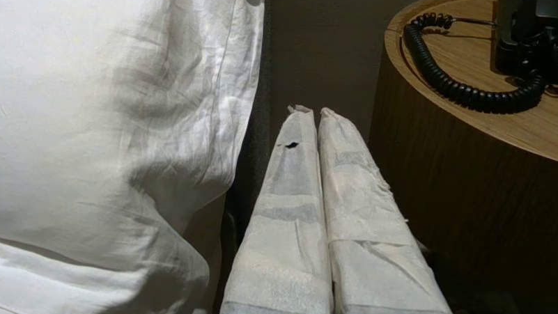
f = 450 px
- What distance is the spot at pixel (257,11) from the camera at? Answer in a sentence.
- The camera is 45.4 cm from the spot at pixel (257,11).
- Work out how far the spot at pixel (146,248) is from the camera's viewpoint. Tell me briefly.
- Looks like 28.5 cm.
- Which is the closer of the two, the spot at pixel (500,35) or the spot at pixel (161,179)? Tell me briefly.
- Should be the spot at pixel (161,179).
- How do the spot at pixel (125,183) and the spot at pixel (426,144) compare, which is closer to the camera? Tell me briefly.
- Closer: the spot at pixel (125,183)
